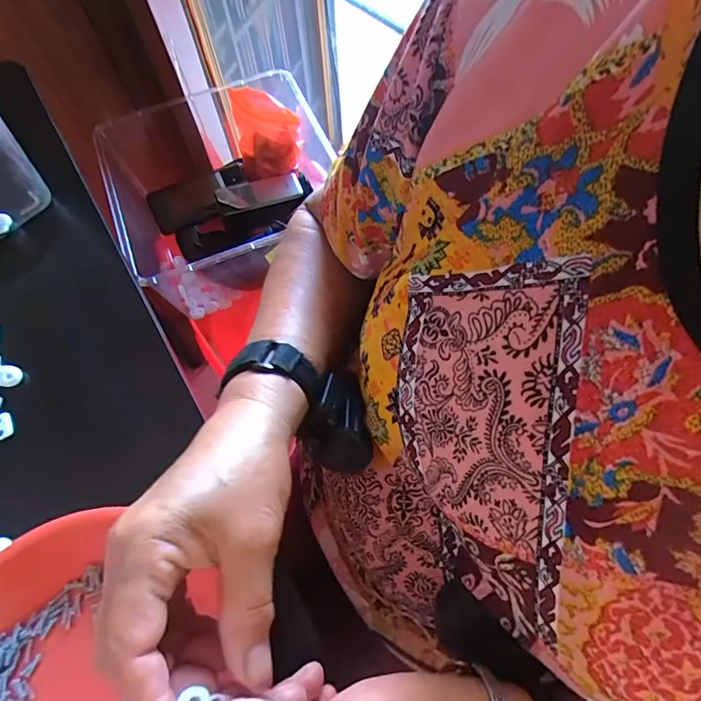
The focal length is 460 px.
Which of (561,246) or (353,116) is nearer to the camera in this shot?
(561,246)

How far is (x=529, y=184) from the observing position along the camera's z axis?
0.182m

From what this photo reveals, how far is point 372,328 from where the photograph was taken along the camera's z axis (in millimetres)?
256

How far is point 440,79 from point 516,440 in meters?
0.163

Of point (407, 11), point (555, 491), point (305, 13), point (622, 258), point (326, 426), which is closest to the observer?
point (622, 258)

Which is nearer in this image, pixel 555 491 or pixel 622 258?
pixel 622 258

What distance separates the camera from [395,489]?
0.927ft

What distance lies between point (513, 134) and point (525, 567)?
7.28 inches

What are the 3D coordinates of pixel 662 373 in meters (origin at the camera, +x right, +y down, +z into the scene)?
(0.112, 0.008, 0.166)

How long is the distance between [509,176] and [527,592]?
17.8 cm

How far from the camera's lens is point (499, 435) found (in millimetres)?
205

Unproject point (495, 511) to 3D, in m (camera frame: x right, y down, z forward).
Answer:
(0.066, 0.073, 0.210)

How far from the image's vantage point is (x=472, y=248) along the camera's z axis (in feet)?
0.671

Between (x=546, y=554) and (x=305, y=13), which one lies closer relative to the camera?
(x=546, y=554)

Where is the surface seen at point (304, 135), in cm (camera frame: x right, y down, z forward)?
(-7.1, -33.2, 71.2)

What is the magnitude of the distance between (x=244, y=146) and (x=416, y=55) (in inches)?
24.13

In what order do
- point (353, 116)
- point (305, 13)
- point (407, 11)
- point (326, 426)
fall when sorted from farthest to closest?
point (353, 116) → point (407, 11) → point (305, 13) → point (326, 426)

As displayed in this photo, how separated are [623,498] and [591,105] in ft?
0.474

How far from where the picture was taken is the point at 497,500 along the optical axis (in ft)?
0.685

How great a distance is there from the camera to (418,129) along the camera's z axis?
0.219 meters

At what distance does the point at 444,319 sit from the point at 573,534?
10.4cm

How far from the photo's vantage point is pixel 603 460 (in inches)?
6.90

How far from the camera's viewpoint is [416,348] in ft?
0.735
